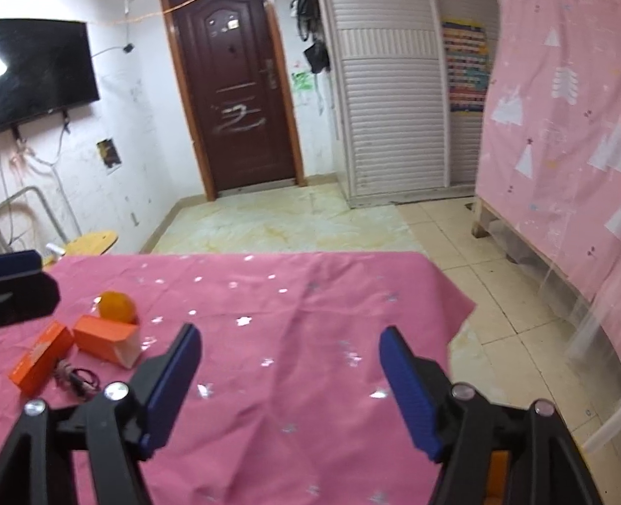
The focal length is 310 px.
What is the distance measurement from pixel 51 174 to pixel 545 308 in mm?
2423

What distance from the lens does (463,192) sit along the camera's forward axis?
2.098m

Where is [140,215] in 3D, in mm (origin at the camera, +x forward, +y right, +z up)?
(1969, -1225, 274)

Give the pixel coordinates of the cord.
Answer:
(78,378)

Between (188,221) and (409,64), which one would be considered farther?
(188,221)

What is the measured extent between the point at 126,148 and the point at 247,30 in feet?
4.463

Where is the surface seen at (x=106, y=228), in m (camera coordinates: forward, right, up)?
(1.523, -1.204, 0.145)

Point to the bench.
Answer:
(310,321)

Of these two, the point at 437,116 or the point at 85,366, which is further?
the point at 437,116

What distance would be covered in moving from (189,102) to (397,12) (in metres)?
1.775

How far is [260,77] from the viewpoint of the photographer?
2229 millimetres

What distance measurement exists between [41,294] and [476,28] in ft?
8.194

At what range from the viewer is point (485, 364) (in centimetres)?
95.6

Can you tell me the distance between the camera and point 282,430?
170 mm

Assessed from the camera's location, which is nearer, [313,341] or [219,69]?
[313,341]

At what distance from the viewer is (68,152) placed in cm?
118.5

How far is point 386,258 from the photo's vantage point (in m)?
0.312

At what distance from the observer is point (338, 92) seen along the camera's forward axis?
172.3 cm

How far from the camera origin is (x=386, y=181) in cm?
206.1
